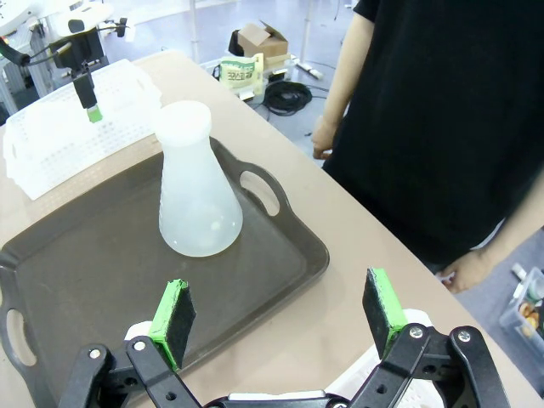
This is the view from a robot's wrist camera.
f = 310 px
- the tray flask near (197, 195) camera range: 12 in
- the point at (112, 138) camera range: 17 in
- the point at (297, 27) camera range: 115 in
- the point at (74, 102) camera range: 20 in
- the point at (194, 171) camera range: 11 in
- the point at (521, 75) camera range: 10 in
